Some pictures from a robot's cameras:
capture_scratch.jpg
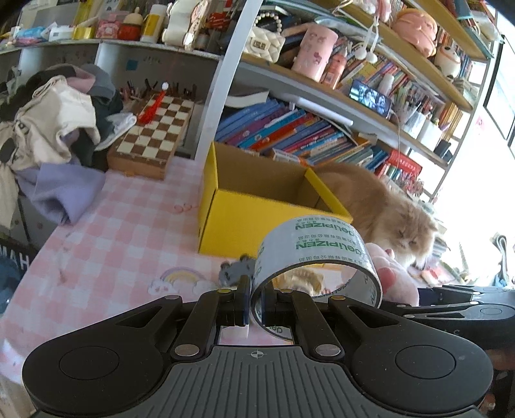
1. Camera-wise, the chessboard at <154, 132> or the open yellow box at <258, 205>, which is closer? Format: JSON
{"answer": "open yellow box"}
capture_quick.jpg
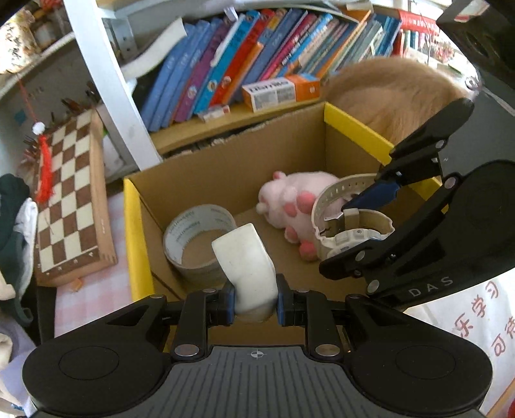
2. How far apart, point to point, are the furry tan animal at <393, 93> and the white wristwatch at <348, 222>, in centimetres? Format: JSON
{"answer_cm": 19.8}
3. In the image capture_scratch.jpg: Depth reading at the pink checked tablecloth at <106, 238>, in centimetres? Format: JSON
{"answer_cm": 31.2}
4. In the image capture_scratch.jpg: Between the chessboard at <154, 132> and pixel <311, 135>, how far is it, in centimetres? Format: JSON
{"answer_cm": 48.1}
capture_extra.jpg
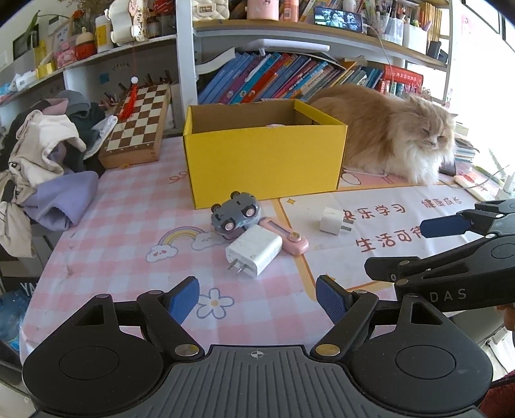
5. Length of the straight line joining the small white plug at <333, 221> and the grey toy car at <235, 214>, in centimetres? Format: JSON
{"answer_cm": 12.4}
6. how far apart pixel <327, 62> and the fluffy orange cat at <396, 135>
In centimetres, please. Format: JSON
{"answer_cm": 38.6}
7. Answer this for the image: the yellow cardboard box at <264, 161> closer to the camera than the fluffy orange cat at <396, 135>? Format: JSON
{"answer": true}
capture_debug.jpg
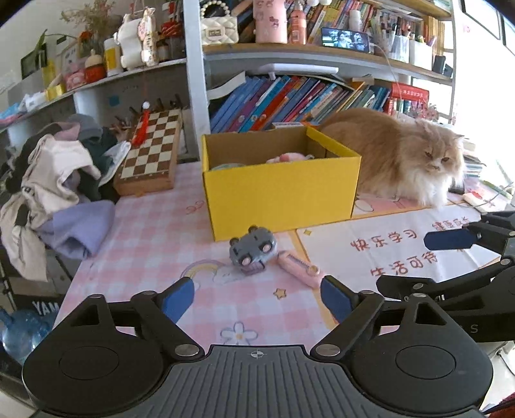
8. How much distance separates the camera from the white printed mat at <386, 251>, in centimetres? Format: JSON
{"answer_cm": 32.9}
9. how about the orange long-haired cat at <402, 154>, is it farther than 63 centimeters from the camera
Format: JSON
{"answer": false}
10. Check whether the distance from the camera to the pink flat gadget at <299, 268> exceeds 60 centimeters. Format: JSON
{"answer": false}
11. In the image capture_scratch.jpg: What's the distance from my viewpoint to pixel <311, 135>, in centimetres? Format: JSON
{"answer_cm": 73.1}
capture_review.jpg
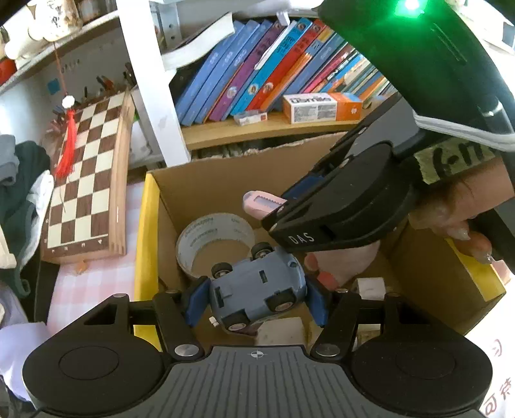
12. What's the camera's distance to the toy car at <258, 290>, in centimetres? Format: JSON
{"answer_cm": 12.4}
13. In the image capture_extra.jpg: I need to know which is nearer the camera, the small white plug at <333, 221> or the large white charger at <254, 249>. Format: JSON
{"answer": "large white charger"}
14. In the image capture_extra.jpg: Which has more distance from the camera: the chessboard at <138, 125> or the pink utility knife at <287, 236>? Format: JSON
{"answer": "chessboard"}
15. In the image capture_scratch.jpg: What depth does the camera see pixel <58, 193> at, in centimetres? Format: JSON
{"answer_cm": 27.3}
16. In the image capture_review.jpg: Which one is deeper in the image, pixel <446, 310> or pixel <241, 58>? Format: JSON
{"answer": "pixel <241, 58>"}
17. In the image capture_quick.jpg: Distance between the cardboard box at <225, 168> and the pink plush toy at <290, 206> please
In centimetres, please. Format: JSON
{"answer_cm": 8.0}
